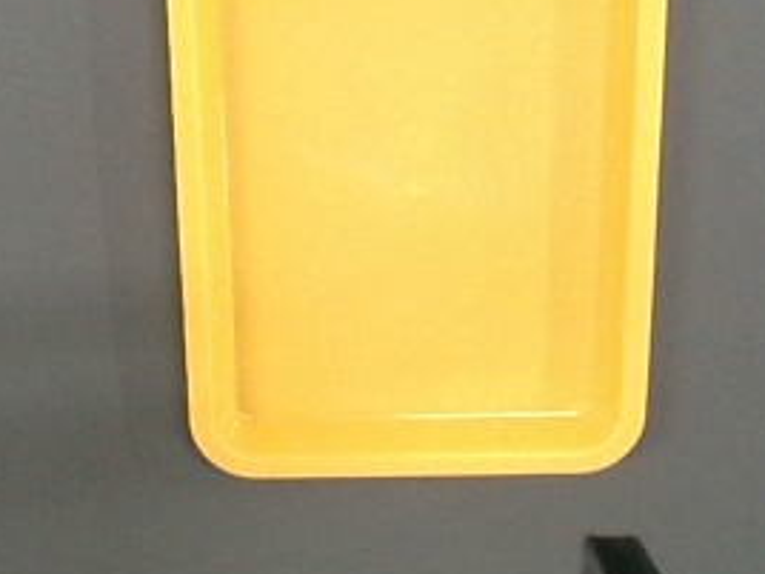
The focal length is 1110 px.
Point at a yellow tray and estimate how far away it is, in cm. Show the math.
Location: (421, 75)
Endpoints: (178, 187), (654, 180)
Apparent span = sqrt((654 - 178)^2 + (187 - 180)^2) = 476 px
Real span: about 26.4 cm
Distance from the camera = focal length * real span / apparent span = 1110 * 26.4 / 476 = 61.6 cm
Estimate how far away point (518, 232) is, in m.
0.643
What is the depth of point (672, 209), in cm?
64.0
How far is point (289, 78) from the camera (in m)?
0.624
